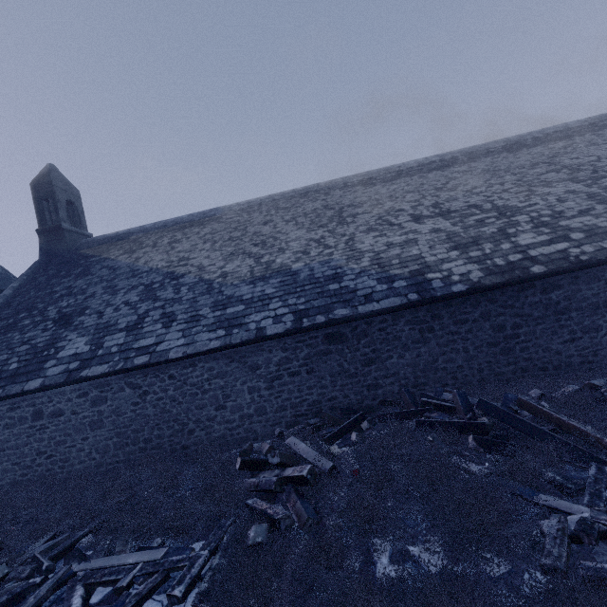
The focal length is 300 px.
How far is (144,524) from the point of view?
17.8 ft

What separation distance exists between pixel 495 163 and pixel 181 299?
45.6 feet

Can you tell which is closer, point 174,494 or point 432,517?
point 432,517

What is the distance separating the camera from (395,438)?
603 cm

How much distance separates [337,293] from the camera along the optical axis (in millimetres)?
8516

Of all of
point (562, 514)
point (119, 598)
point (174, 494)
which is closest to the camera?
point (562, 514)

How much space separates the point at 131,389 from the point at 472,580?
819cm

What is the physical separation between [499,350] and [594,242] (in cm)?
389

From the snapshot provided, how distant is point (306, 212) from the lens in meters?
12.7

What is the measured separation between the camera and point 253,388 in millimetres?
8047

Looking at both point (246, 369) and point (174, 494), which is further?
point (246, 369)

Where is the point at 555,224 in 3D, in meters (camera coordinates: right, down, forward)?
(7.37, -2.32, 8.88)

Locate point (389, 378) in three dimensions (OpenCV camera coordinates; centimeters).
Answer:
(223, 196, 789)

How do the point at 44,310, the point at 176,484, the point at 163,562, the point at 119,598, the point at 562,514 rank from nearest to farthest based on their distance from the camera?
the point at 562,514, the point at 119,598, the point at 163,562, the point at 176,484, the point at 44,310

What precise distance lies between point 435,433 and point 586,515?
240 centimetres

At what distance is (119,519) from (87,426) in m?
3.94

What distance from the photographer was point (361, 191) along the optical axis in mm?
13414

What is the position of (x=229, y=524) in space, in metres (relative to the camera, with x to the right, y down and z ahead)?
(-1.11, 3.33, 4.58)

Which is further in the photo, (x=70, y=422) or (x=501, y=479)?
(x=70, y=422)

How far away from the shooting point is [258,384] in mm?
8039

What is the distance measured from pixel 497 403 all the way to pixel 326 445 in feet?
12.5

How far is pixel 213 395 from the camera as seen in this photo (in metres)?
8.09

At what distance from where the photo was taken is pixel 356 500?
15.3ft
